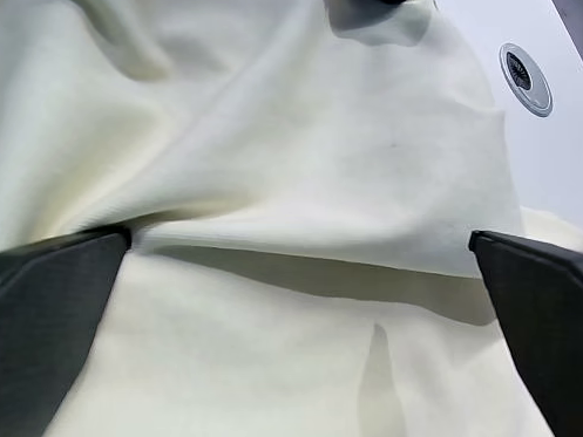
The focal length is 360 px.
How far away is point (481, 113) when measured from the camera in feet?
0.51

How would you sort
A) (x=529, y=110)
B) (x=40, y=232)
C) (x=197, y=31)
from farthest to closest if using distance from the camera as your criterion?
1. (x=529, y=110)
2. (x=197, y=31)
3. (x=40, y=232)

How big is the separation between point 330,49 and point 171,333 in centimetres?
11.9

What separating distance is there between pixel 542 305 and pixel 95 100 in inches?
4.73

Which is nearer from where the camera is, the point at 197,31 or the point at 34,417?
the point at 34,417

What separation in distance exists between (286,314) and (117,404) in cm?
5.1

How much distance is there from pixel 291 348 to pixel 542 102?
0.28m

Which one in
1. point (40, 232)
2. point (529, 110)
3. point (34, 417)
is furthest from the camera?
point (529, 110)

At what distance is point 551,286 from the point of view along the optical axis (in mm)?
66

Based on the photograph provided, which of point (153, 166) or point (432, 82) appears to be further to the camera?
point (432, 82)

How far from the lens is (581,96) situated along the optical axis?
30.5cm

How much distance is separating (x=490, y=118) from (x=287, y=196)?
0.11m

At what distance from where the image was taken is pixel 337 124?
0.13 meters

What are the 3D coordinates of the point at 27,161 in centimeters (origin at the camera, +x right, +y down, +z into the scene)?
(-6.5, -1.4, 9.0)

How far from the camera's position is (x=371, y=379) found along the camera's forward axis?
122mm

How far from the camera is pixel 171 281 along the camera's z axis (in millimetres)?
100

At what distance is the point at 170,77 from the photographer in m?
0.12

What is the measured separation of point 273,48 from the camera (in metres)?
0.13

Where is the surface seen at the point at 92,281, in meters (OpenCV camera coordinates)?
(-0.043, 0.014, 0.079)

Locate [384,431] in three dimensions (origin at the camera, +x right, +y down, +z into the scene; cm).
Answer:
(3.1, 7.1, 11.8)

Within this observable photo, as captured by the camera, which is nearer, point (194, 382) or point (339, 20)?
point (194, 382)

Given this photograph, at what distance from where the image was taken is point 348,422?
0.11m

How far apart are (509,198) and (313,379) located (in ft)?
0.35
